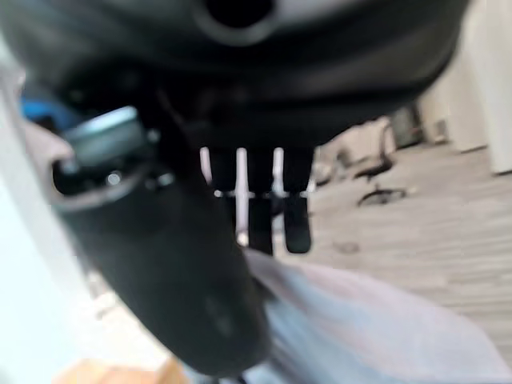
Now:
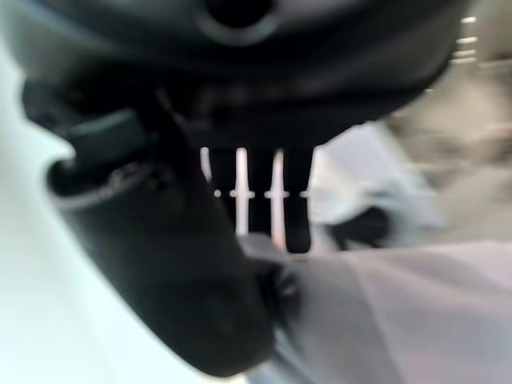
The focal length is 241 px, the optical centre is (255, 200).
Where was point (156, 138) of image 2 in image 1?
on the gripper
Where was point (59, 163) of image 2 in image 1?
on the gripper
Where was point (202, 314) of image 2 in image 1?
on the gripper
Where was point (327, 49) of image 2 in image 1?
on the gripper
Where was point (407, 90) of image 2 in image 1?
on the gripper
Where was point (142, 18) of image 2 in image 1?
on the gripper
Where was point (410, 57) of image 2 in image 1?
on the gripper
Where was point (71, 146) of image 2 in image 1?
on the gripper
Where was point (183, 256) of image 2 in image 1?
on the gripper
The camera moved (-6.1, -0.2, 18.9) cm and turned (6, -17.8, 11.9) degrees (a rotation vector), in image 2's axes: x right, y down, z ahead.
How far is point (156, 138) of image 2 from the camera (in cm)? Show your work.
Same point in image 1: it moves with the camera, so can't triangulate
Depth ≈ 5.3 cm
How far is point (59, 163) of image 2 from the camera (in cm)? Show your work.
Same point in image 1: it moves with the camera, so can't triangulate
Depth ≈ 6.0 cm
